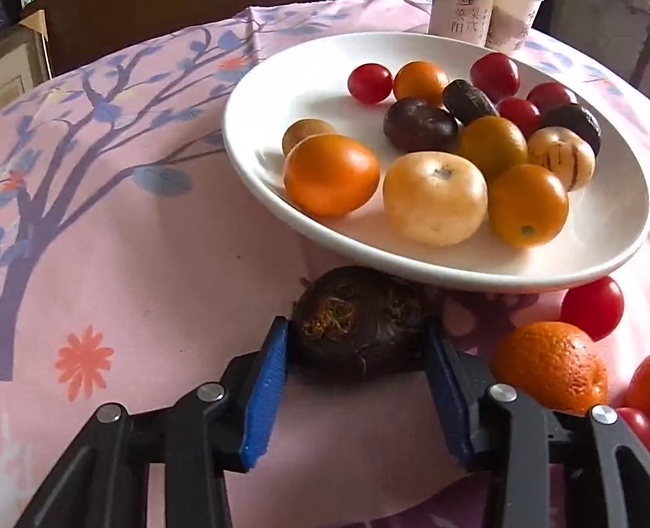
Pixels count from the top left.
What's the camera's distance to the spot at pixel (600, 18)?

798mm

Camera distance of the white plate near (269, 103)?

189mm

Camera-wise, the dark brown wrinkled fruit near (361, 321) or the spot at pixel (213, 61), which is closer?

The dark brown wrinkled fruit near (361, 321)

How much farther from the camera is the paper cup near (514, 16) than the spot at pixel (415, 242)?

128mm

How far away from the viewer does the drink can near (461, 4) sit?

255mm

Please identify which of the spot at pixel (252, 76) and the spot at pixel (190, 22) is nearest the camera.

The spot at pixel (252, 76)

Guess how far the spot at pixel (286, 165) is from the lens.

135mm

